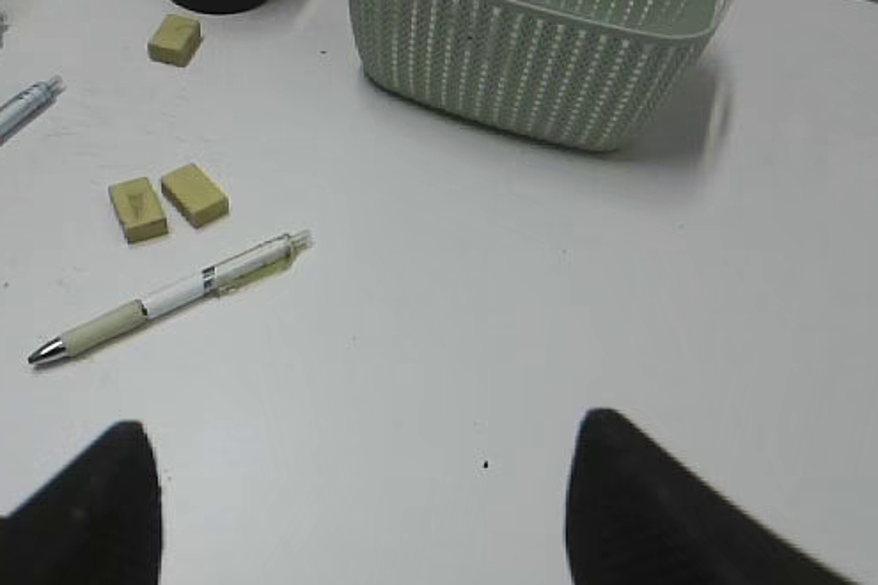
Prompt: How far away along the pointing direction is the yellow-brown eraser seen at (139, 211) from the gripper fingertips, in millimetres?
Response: 322

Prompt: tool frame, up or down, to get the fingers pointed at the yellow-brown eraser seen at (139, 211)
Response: down

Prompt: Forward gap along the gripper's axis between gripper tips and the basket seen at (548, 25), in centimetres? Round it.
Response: 35

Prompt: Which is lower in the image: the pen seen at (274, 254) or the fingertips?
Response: the fingertips

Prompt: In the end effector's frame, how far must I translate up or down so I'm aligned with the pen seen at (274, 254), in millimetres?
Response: 86 down

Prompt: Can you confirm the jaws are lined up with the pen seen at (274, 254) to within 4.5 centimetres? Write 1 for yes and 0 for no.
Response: 0

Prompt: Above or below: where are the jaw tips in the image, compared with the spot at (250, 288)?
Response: below

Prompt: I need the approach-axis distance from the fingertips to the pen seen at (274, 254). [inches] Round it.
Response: 12

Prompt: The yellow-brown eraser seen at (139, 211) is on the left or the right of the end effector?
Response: left

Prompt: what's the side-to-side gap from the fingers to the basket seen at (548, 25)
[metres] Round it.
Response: 0.10 right

